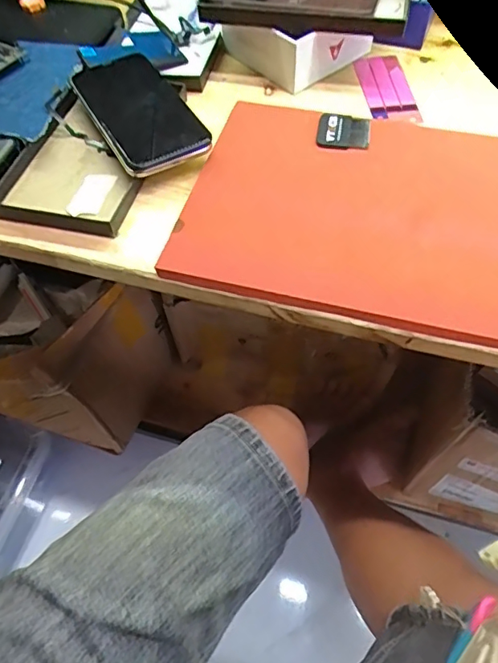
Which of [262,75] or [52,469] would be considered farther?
[52,469]

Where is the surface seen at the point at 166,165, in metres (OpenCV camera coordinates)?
(-0.062, -0.124, 0.378)

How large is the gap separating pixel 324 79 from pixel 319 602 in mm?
790

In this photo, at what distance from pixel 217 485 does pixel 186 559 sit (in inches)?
2.08

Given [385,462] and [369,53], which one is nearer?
[369,53]

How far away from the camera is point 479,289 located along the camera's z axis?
328mm

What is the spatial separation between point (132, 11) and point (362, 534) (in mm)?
588

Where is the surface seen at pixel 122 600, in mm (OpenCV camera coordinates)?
(-84, 178, 335)

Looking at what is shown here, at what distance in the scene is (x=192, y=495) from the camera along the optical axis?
1.190 ft

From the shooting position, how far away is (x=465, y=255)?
0.34 m

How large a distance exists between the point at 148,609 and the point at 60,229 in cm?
27.0

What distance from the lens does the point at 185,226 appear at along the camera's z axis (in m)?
0.36

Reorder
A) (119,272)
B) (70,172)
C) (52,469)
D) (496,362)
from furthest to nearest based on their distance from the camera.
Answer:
(52,469), (70,172), (119,272), (496,362)

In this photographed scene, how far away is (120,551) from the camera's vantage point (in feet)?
1.15

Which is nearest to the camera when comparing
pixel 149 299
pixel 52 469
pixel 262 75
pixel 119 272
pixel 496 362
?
pixel 496 362

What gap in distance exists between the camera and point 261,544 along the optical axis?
36.9 centimetres

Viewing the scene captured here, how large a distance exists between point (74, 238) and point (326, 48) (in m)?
0.26

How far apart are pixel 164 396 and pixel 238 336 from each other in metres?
0.18

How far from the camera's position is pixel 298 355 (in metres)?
0.83

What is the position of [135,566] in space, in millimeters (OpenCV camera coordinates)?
(-77, 160, 344)

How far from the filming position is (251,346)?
33.53 inches

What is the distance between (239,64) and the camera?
0.46 metres

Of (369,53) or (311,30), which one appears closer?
(311,30)
